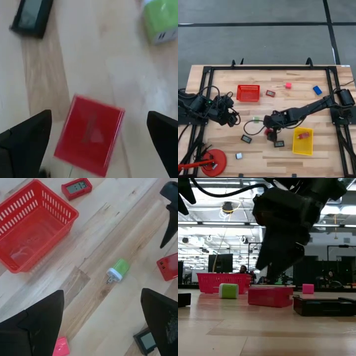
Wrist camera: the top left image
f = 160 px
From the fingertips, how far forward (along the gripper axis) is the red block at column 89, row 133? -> 1.0 centimeters
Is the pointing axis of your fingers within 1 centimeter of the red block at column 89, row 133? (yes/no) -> No
